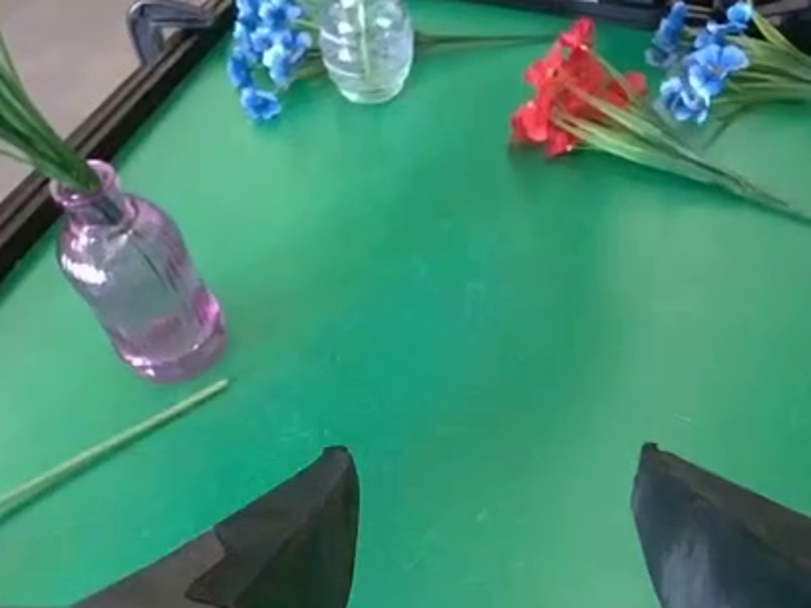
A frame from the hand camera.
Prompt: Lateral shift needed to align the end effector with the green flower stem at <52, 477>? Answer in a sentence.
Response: The arm's lateral step to align the jaws with the green flower stem at <52, 477> is 0.223 m left.

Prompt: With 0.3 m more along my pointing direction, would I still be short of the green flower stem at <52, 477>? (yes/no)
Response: no

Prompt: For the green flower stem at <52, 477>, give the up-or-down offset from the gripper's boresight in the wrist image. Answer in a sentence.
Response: Aligning the fingers with the green flower stem at <52, 477>, as seen in the wrist camera, takes a vertical move of 0.123 m down.

